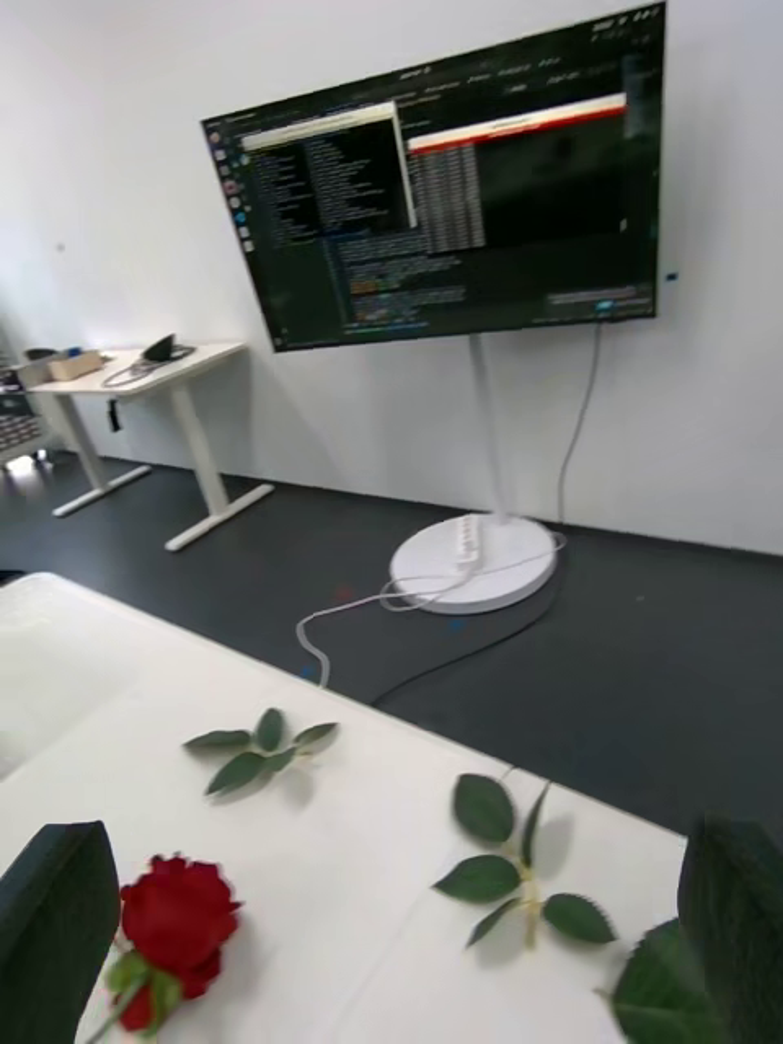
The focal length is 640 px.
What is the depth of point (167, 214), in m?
2.573
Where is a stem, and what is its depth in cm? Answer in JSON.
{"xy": [134, 990], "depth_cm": 39.8}
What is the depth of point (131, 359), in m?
2.940
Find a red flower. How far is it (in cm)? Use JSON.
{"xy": [180, 919], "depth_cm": 39.6}
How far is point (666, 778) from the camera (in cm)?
133.9
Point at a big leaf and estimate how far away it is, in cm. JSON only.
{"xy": [480, 878], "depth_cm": 43.4}
